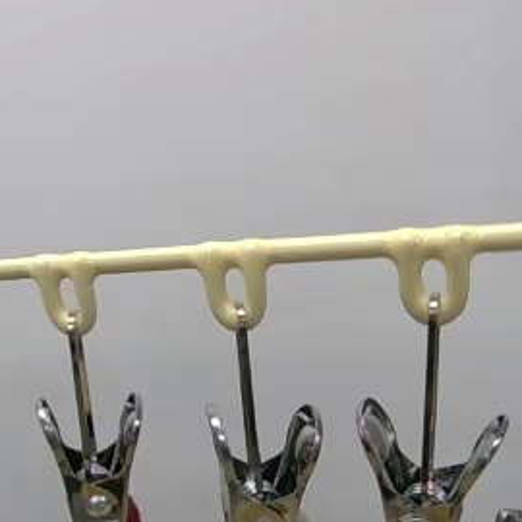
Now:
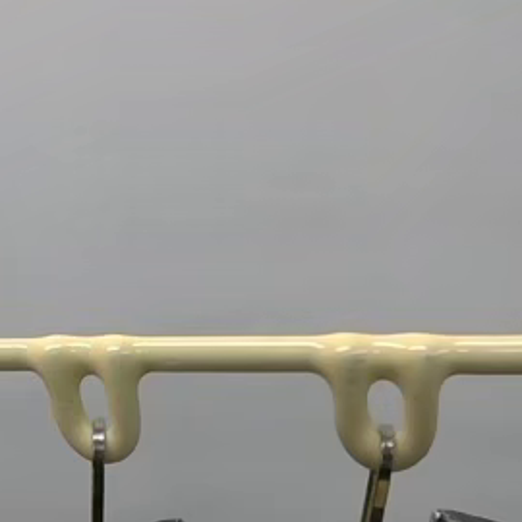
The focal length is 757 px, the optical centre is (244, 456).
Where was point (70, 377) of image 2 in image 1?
moved
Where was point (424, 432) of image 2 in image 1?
moved
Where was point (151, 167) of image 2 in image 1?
[210, 161]
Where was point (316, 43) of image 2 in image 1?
[369, 47]
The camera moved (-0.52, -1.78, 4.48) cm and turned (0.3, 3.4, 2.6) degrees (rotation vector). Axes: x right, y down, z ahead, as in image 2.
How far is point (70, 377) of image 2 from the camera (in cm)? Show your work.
Same point in image 1: it moved, so can't triangulate
Estimated depth ~ 14.0 cm
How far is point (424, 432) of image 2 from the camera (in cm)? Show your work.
Same point in image 1: it moved, so can't triangulate
Estimated depth ~ 13.6 cm
